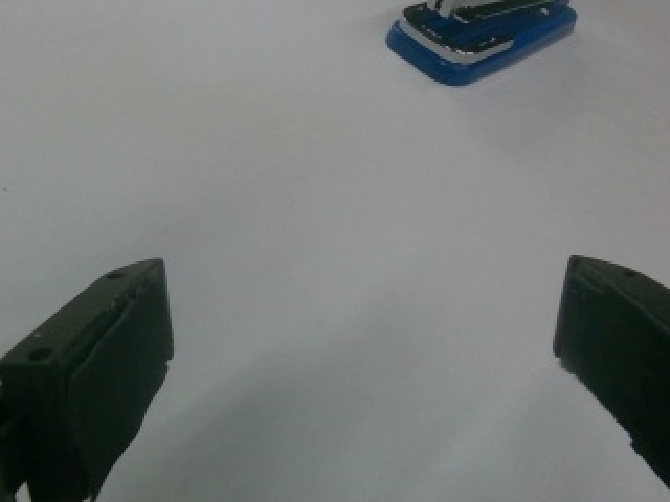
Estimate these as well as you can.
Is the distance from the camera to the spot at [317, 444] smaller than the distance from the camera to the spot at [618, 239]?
yes
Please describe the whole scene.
A blue stapler with black and silver parts sits on a plain, pale surface, partly cut off by the top edge of the photo. Two dark gripper fingers reach in from the lower left and lower right, with nothing held between them. Soft shadows fall across the surface.
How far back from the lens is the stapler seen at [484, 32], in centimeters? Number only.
25.0
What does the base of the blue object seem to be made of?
Blue plastic or painted metal
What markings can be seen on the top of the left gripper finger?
It has small round holes or dimples along its dark top edge.
